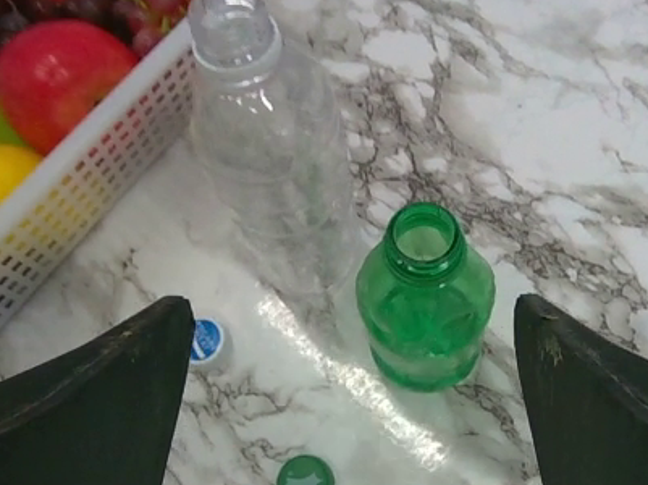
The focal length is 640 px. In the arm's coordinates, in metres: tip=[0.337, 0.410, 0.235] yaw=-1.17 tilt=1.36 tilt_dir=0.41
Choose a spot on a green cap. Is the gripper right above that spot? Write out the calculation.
Green cap: at (304, 484)
Spot straight below the gripper: (392, 453)
Error right in the image: about -0.045 m
Error up in the image: about -0.016 m
Image right, in the arm's axes = (cos(yaw), sin(yaw)) = (cos(-1.17), sin(-1.17)) = (0.390, -0.921)
Image up, in the arm's axes = (-sin(yaw), cos(yaw)) = (0.921, 0.390)
Move = error right * image right + error up * image up = -0.045 * (0.390, -0.921) + (-0.016) * (0.921, 0.390) = (-0.032, 0.035) m
New position = tip + move = (0.337, 0.410) + (-0.032, 0.035) = (0.305, 0.445) m
Length of the move = sqrt((-0.032)^2 + 0.035^2) = 0.047 m
Lined up (within 0.02 m)? 0.047 >= 0.02, so no
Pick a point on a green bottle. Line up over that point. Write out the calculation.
Green bottle: at (424, 282)
Spot straight below the gripper: (392, 453)
Error right in the image: about 0.020 m
Error up in the image: about 0.039 m
Image right, in the arm's axes = (cos(yaw), sin(yaw)) = (cos(-1.17), sin(-1.17)) = (0.390, -0.921)
Image up, in the arm's axes = (-sin(yaw), cos(yaw)) = (0.921, 0.390)
Move = error right * image right + error up * image up = 0.020 * (0.390, -0.921) + 0.039 * (0.921, 0.390) = (0.044, -0.003) m
New position = tip + move = (0.337, 0.410) + (0.044, -0.003) = (0.381, 0.407) m
Length of the move = sqrt(0.044^2 + (-0.003)^2) = 0.044 m
Lined up to begin with (within 0.02 m)? 0.044 >= 0.02, so no
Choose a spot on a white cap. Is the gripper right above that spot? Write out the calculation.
White cap: at (207, 337)
Spot straight below the gripper: (392, 453)
Error right in the image: about -0.104 m
Error up in the image: about 0.065 m
Image right, in the arm's axes = (cos(yaw), sin(yaw)) = (cos(-1.17), sin(-1.17)) = (0.390, -0.921)
Image up, in the arm's axes = (-sin(yaw), cos(yaw)) = (0.921, 0.390)
Move = error right * image right + error up * image up = -0.104 * (0.390, -0.921) + 0.065 * (0.921, 0.390) = (0.019, 0.121) m
New position = tip + move = (0.337, 0.410) + (0.019, 0.121) = (0.356, 0.531) m
Length of the move = sqrt(0.019^2 + 0.121^2) = 0.122 m
Lined up (within 0.02 m)? 0.122 >= 0.02, so no
